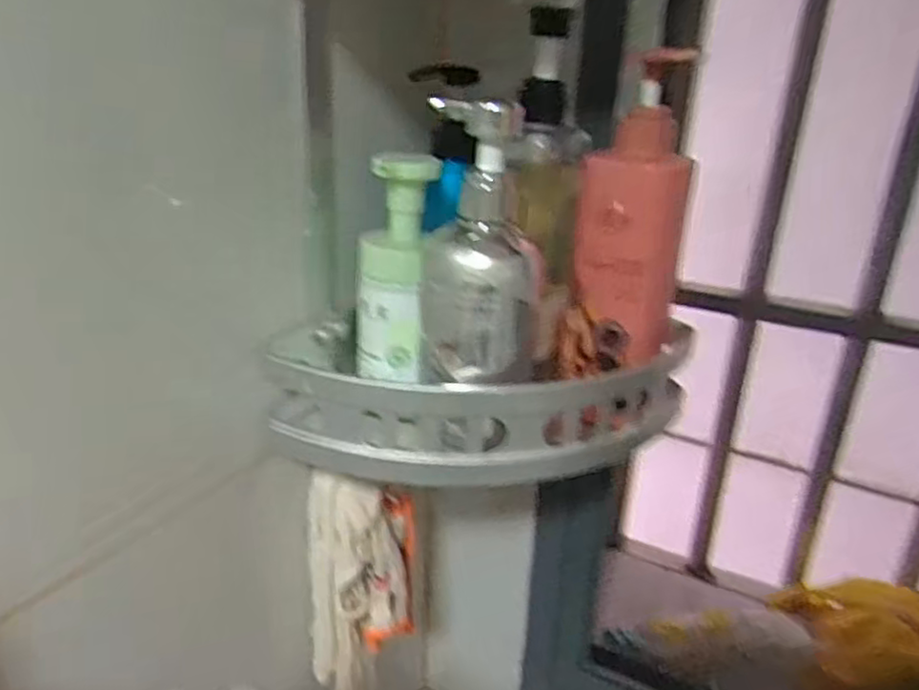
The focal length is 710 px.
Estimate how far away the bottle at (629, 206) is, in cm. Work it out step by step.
Edges: (669, 46), (624, 366)
Physical size ≈ 20.1 cm
Size in pixels = √((669 − 624)² + (366 − 46)²) = 323 px
Distance = focal length × physical size / size in pixels = 710 × 20.1 / 323 = 44.2 cm
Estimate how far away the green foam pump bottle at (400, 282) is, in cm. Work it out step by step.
Edges: (404, 153), (381, 380)
Physical size ≈ 14.4 cm
Size in pixels = √((404 − 381)² + (380 − 153)²) = 228 px
Distance = focal length × physical size / size in pixels = 710 × 14.4 / 228 = 44.8 cm
